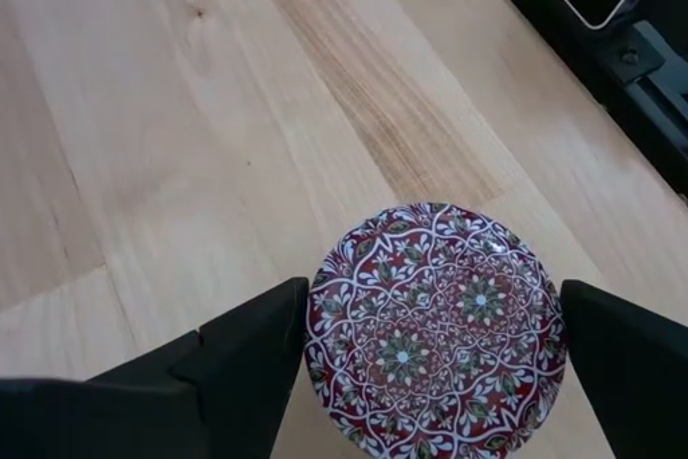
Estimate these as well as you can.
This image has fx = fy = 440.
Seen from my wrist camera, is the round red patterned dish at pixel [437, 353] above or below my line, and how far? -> The round red patterned dish is 5mm down.
